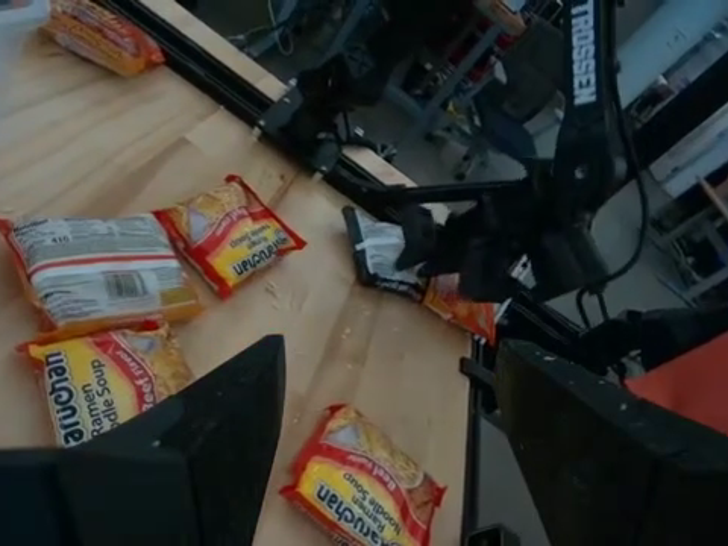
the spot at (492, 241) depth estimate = 21.6 in
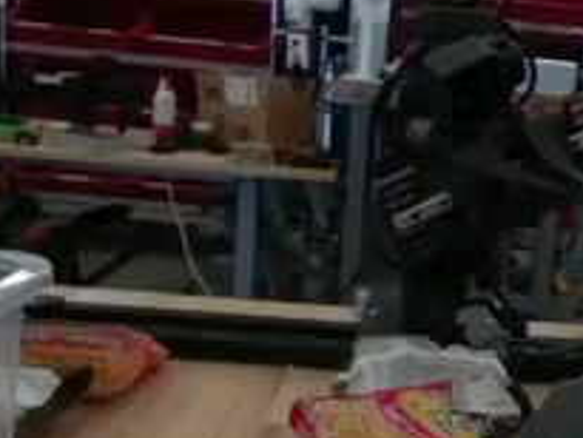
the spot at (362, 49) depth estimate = 106.9 in
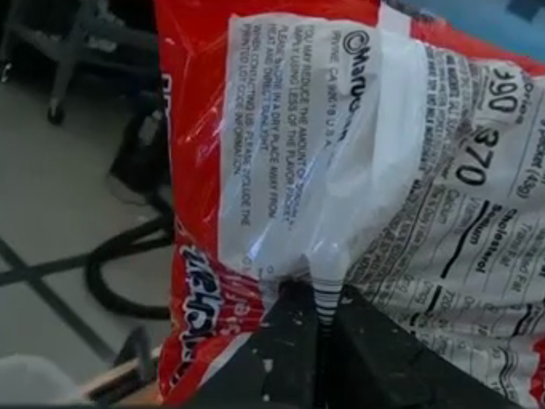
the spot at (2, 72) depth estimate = 139.8 in
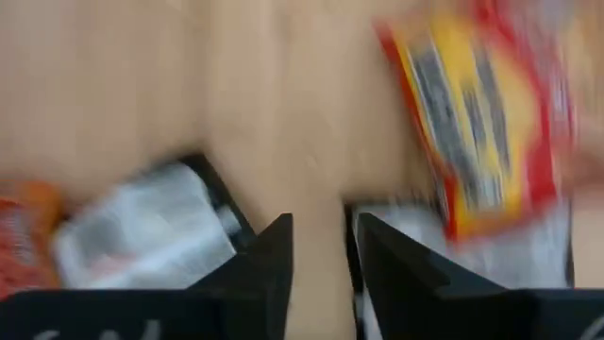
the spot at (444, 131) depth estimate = 6.4 in
